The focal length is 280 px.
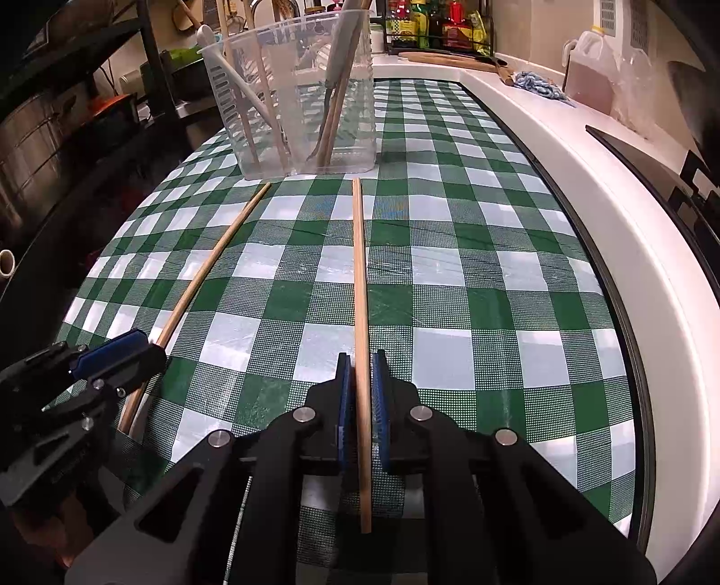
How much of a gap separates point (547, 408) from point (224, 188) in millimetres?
319

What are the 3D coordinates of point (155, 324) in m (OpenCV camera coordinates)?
(-0.142, 0.021, 0.153)

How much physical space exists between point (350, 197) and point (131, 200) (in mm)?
758

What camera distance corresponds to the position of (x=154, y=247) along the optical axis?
205 mm

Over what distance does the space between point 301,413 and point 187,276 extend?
15.7 centimetres

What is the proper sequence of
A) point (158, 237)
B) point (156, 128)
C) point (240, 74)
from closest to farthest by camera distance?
point (240, 74), point (158, 237), point (156, 128)

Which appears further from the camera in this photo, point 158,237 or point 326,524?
point 158,237

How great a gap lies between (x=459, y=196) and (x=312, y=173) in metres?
0.136

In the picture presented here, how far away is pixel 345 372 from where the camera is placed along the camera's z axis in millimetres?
105

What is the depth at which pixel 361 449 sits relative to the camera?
10.4cm

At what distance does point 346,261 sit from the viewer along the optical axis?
0.558ft

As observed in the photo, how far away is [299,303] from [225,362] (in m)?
0.053

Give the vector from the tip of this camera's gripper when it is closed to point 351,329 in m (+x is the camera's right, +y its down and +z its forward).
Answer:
(-0.005, -0.019, 0.012)

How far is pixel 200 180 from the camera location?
275mm

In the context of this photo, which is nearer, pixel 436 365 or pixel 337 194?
pixel 436 365

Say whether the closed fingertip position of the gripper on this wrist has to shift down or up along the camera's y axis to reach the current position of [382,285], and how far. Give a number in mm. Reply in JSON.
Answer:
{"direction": "up", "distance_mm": 42}

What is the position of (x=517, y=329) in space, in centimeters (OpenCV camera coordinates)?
(8.5, 1.9, 13.1)

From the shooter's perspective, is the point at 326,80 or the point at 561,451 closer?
the point at 561,451

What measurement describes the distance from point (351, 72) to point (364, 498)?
0.271 metres

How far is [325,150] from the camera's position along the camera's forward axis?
0.225 meters

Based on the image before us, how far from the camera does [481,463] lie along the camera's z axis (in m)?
0.061

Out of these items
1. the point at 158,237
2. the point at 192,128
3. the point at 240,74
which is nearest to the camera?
the point at 240,74

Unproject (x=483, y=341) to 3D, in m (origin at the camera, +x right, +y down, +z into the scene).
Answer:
(0.063, 0.024, 0.130)

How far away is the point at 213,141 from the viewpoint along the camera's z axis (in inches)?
14.61

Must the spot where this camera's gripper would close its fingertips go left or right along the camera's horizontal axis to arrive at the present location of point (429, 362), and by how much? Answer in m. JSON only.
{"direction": "right", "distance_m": 0.032}

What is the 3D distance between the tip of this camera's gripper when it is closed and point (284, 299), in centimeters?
6.2

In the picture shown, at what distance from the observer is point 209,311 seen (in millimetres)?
154
